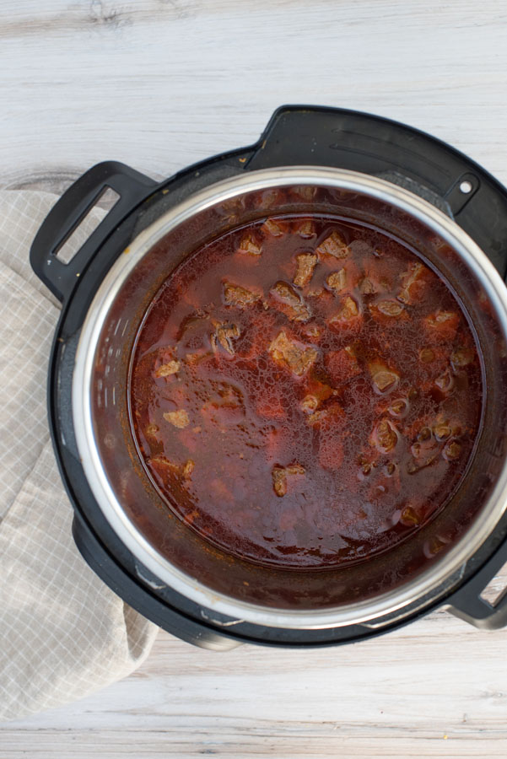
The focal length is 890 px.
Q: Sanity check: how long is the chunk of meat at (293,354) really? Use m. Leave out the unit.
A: 0.03
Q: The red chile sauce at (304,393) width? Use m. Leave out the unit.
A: 0.21
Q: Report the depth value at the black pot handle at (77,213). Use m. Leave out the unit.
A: 0.48
